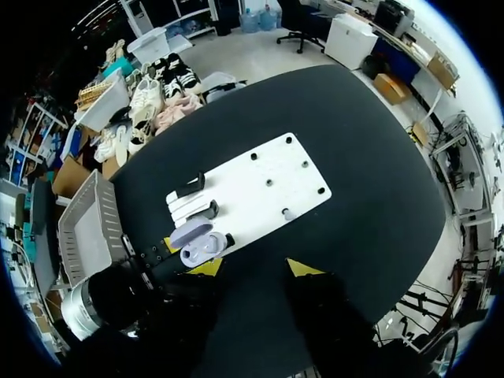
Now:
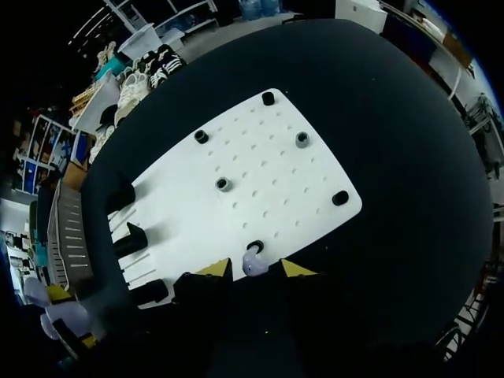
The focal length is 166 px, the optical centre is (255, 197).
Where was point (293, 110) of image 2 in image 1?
[300, 147]
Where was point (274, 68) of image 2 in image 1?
[289, 116]
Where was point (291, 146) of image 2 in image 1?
[299, 167]
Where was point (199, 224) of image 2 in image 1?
[254, 202]
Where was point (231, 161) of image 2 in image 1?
[269, 171]
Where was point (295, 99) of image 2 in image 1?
[300, 140]
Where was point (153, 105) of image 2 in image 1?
[203, 124]
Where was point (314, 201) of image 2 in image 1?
[309, 192]
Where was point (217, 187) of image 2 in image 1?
[266, 183]
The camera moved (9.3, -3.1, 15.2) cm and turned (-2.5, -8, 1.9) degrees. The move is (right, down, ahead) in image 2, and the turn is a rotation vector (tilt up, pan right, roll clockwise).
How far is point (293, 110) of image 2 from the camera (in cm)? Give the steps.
Match in image 1: (300, 147)
Lens distortion: too large to triangulate
Estimated depth ≈ 15.1 cm
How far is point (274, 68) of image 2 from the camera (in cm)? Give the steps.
Match in image 1: (289, 116)
Lens distortion: too large to triangulate
Estimated depth ≈ 17.5 cm
